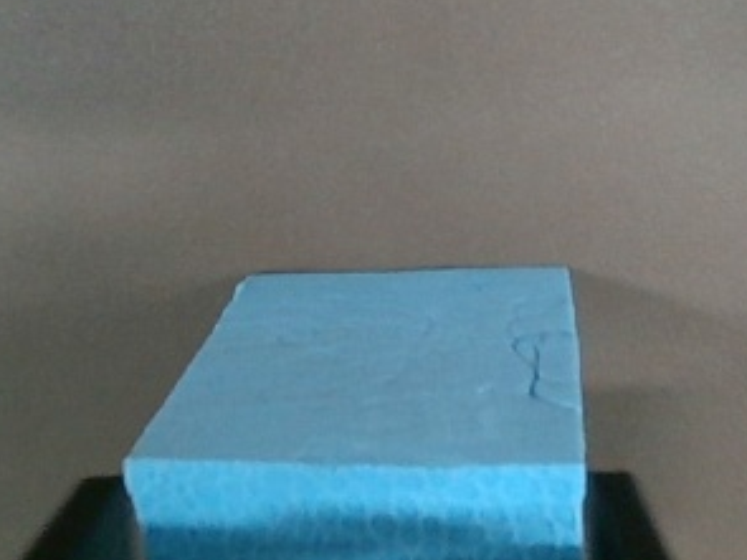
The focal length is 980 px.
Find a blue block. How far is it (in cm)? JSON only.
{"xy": [358, 475], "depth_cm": 12.7}
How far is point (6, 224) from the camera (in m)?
0.19
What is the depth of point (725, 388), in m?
0.18
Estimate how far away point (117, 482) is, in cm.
15.3
